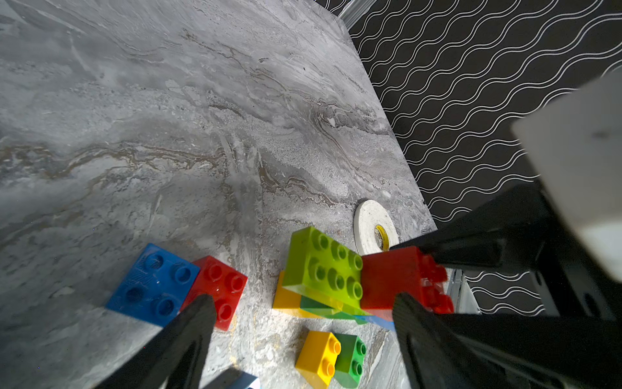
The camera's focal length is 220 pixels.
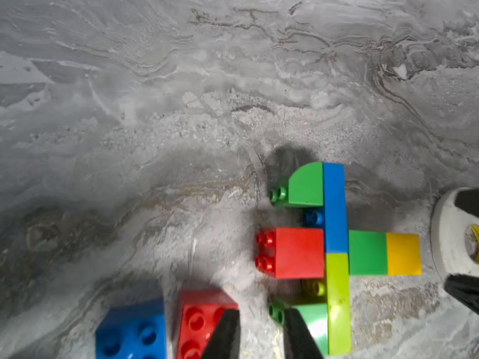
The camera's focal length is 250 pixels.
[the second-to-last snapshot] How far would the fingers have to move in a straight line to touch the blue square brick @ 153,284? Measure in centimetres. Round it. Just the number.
8

